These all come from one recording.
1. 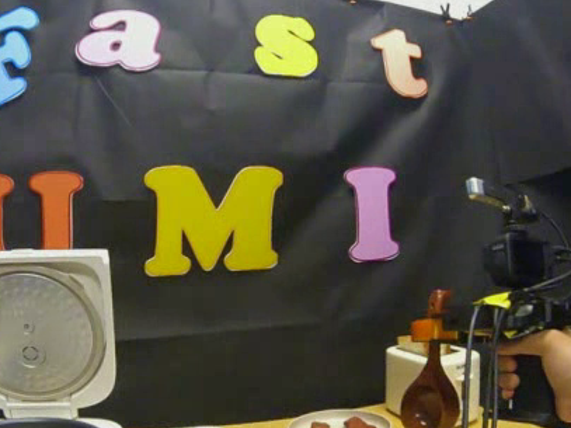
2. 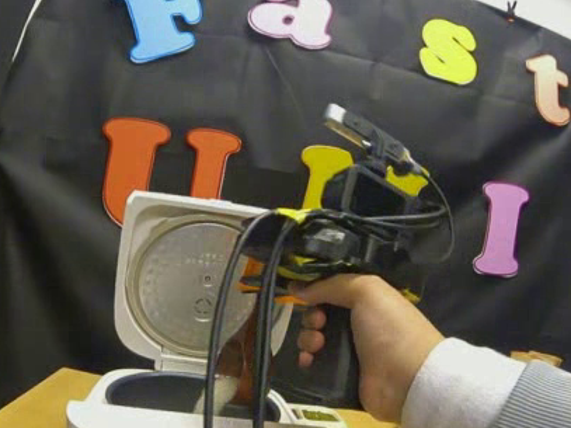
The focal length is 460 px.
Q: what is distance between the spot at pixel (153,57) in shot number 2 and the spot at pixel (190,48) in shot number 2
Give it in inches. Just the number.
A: 3.5
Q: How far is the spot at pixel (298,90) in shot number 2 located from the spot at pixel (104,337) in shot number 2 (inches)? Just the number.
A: 30.8
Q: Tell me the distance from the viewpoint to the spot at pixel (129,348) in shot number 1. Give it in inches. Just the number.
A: 36.2
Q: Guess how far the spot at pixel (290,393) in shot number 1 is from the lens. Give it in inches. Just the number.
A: 40.6
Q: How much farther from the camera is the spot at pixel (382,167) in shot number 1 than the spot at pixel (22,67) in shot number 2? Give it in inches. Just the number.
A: 11.1
